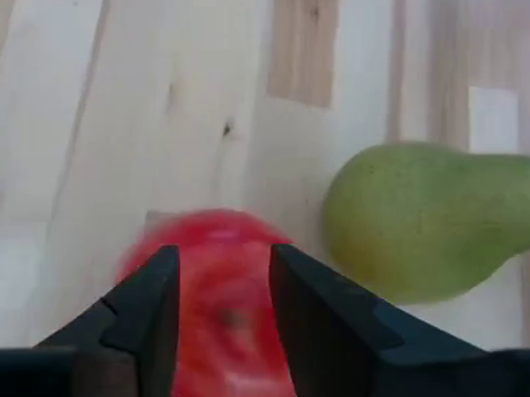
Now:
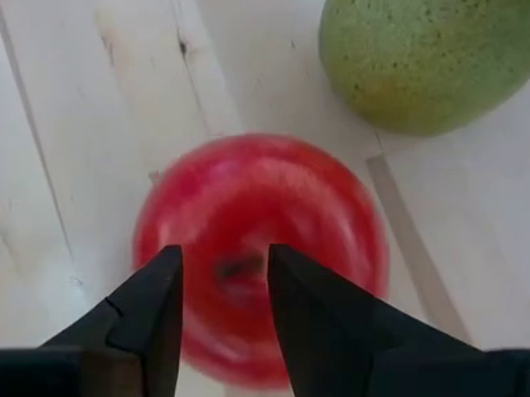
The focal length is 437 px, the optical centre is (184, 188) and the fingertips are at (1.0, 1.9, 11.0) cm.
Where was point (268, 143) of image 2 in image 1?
[267, 238]
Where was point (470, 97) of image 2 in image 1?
[421, 285]
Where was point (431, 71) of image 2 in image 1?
[403, 252]
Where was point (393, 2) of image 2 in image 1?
[400, 189]
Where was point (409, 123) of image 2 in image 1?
[373, 281]
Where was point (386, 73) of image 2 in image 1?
[371, 235]
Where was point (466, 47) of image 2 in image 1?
[433, 249]
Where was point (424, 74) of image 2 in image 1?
[398, 251]
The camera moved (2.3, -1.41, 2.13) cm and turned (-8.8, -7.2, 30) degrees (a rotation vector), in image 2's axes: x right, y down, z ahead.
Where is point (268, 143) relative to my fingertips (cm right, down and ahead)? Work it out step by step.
Same point in image 1: (267, 238)
Lens distortion: small
Corrected for the turn = (267, 238) rotated by (8.8, 7.2, -30) degrees = (321, 110)
Disparity in x = 321 - 268 = 53 px
Pixels from centre = 321 - 184 = 137 px
Depth = (focal length · move right - pixels from centre · move ahead) / disparity = (437 · 2.3 - 137 · 2.13) / 53 = (1005.1 - 291.81) / 53 = 713.29 / 53 = 13.5 cm
Right of the camera = (x - centre x) · depth / focal length = (268 - 184) · 13.5 / 437 = 2.6 cm
Down from the camera = (y - centre y) · depth / focal length = (143 - 188) · 13.5 / 437 = -1.4 cm
Offset = (right, down, depth) - fingertips = (2.6, -1.4, 13.5) - (1.0, 1.9, 11.0) = (1.6, -3.3, 2.5) cm
Would closing now pinch that exact spot? no
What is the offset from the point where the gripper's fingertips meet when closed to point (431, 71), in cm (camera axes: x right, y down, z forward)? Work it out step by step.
Same point in image 1: (403, 252)
Lens distortion: small
Corrected for the turn = (403, 252) rotated by (8.8, 7.2, -30) degrees = (462, 47)
Disparity in x = 462 - 431 = 31 px
Pixels from centre = 462 - 184 = 278 px
Depth = (focal length · move right - pixels from centre · move ahead) / disparity = (437 · 2.3 - 278 · 2.13) / 31 = (1005.1 - 592.14) / 31 = 412.96 / 31 = 13.3 cm
Right of the camera = (x - centre x) · depth / focal length = (431 - 184) · 13.3 / 437 = 7.5 cm
Down from the camera = (y - centre y) · depth / focal length = (71 - 188) · 13.3 / 437 = -3.6 cm
Offset = (right, down, depth) - fingertips = (7.5, -3.6, 13.3) - (1.0, 1.9, 11.0) = (6.5, -5.5, 2.3) cm
Would closing now pinch that exact spot? no
